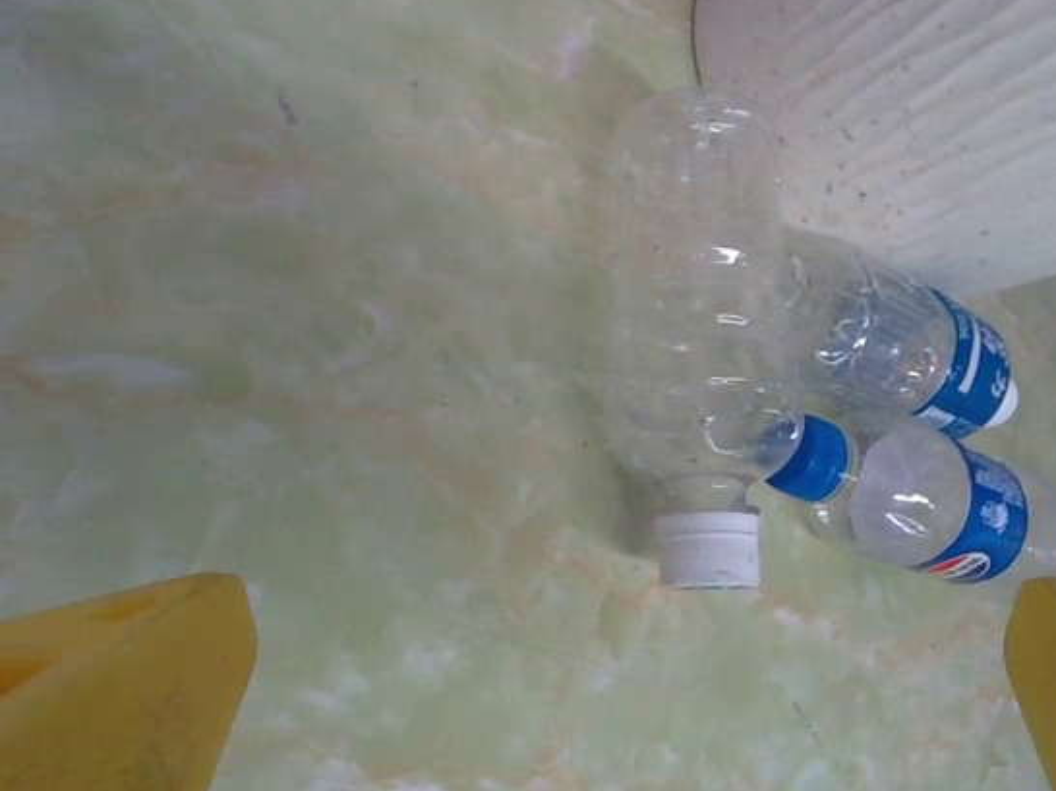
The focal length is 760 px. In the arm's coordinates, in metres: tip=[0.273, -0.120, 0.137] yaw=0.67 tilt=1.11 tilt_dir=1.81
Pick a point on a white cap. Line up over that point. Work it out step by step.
White cap: pixel (708, 546)
Where the gripper would land: (299, 616)
Offset right in the picture ≈ 0.096 m
Offset up in the picture ≈ 0.023 m
Picture right, in the arm's axes = (cos(yaw), sin(yaw)) = (cos(0.67), sin(0.67)) = (0.784, 0.621)
Picture up, in the arm's axes = (-sin(yaw), cos(yaw)) = (-0.621, 0.784)
Move = offset right × picture right + offset up × picture up = 0.096 × (0.784, 0.621) + 0.023 × (-0.621, 0.784) = (0.061, 0.078) m
New position = tip + move = (0.273, -0.120) + (0.061, 0.078) = (0.334, -0.042) m
Length of the move = √(0.061² + 0.078²) = 0.099 m
Lined up before the move (within 0.02 m)? 0.099 ≥ 0.02, so no
